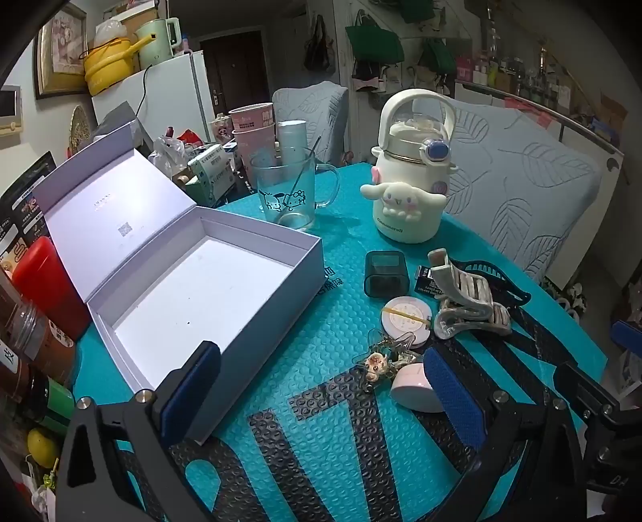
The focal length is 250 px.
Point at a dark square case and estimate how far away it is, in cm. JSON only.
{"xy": [386, 274], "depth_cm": 23.2}
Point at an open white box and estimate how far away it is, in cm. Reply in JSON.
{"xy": [201, 289], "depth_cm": 28.3}
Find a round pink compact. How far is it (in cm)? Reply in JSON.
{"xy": [405, 319], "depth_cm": 22.1}
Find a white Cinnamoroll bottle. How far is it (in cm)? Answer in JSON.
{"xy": [409, 193], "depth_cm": 24.2}
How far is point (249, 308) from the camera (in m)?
0.259
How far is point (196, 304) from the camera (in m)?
0.266
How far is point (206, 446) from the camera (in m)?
0.154
